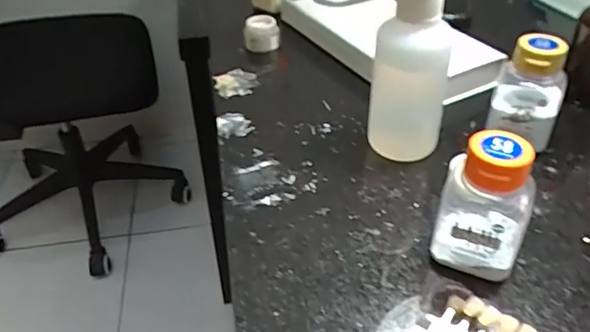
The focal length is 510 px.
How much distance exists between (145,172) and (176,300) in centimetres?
36.6

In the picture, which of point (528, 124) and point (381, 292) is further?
point (528, 124)

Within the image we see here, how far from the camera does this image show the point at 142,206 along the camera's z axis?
1413 mm

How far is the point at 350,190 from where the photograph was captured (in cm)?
32.6

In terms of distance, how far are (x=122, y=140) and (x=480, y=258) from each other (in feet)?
4.599

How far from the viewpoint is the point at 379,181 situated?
0.333 m

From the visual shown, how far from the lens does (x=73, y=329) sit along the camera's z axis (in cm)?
126.0

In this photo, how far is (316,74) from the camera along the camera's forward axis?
46.2 centimetres

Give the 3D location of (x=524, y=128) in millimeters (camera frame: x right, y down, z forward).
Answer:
(155, -25, 345)

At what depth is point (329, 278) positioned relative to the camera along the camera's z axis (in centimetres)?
27.3

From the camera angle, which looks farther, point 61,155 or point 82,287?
point 61,155

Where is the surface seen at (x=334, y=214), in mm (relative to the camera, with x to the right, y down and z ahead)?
(24, 30, 315)

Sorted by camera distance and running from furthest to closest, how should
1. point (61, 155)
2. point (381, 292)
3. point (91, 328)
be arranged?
point (61, 155)
point (91, 328)
point (381, 292)

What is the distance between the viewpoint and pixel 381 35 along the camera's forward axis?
0.312m

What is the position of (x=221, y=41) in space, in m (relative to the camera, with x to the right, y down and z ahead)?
(-0.105, -0.179, 0.736)

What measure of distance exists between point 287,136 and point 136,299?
3.598 ft

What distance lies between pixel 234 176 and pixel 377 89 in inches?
4.33

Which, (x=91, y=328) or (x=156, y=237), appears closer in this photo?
(x=91, y=328)

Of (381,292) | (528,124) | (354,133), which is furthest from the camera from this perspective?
(354,133)

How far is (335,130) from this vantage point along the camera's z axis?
14.96 inches

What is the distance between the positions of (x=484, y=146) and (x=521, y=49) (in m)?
0.119

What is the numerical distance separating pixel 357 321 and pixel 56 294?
4.074 feet

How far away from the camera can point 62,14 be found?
1.569 meters
